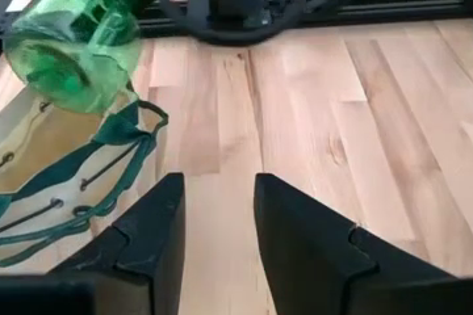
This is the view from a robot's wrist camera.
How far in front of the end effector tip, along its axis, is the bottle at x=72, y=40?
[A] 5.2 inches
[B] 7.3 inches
B
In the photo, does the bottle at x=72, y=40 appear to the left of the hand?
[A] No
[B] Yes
B
